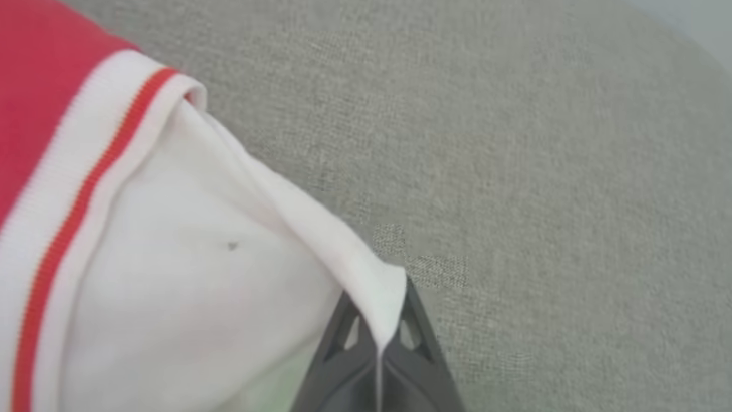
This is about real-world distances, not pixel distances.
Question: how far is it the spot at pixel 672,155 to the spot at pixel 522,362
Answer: 15.9 cm

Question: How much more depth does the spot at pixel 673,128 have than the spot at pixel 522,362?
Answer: 9.5 cm

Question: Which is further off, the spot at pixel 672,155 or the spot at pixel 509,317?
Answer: The spot at pixel 672,155

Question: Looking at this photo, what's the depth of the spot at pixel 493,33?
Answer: 25.5 cm

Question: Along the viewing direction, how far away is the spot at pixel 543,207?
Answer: 21.2 cm

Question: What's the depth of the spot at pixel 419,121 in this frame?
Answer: 21.1 cm

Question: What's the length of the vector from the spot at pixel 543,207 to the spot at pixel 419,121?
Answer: 6.5 cm

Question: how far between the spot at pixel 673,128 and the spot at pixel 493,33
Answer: 11.7 cm

